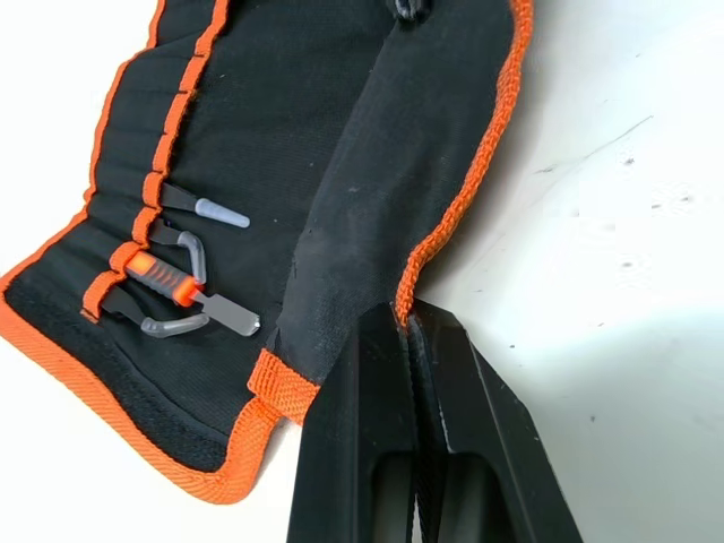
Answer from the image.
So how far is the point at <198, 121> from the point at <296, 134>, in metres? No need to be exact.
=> 0.05 m
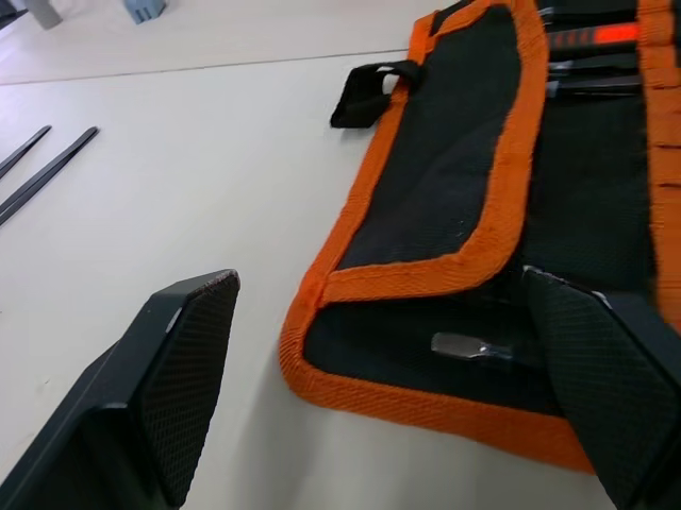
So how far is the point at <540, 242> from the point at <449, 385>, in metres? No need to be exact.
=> 0.04 m
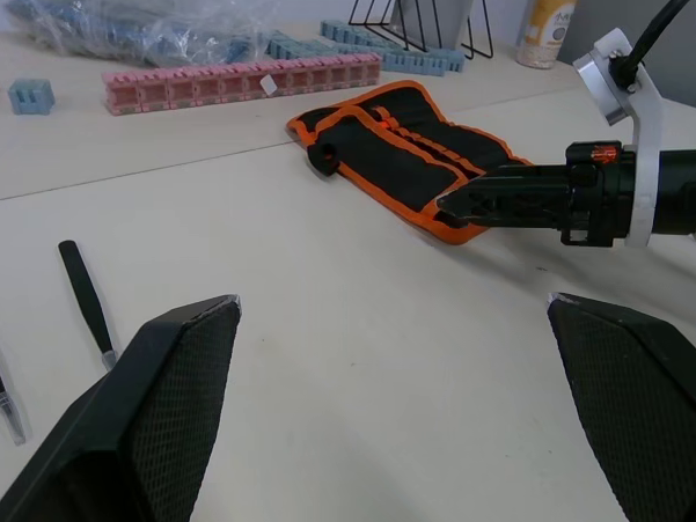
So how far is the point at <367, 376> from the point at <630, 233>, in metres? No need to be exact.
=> 0.17 m
